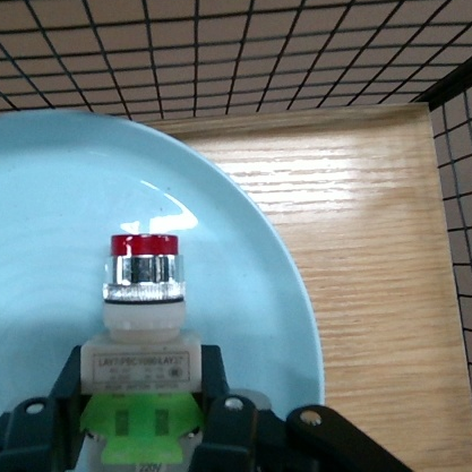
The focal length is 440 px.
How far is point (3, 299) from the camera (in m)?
0.165
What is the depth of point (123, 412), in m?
0.134
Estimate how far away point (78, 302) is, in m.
0.165
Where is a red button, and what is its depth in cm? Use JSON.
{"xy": [123, 245], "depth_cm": 14.6}
